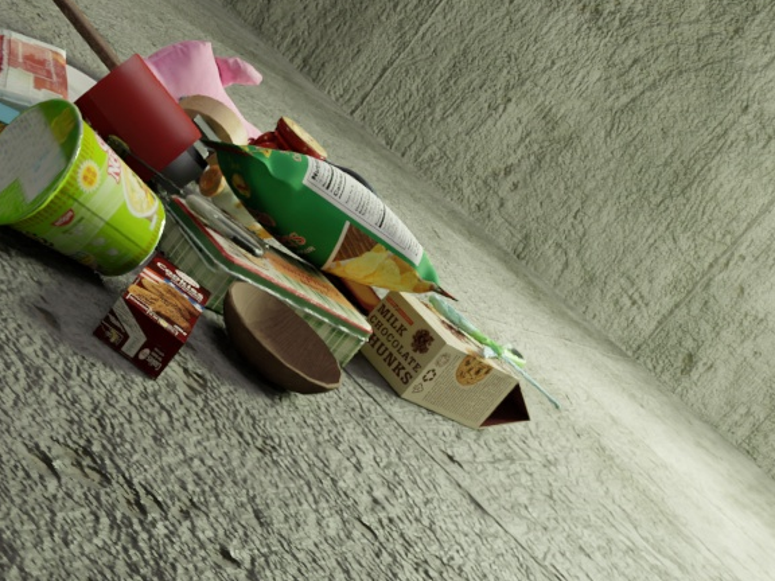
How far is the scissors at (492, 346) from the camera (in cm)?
125.7
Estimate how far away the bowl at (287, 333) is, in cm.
97.1
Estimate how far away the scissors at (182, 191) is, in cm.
104.8
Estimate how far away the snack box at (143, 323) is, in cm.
85.7
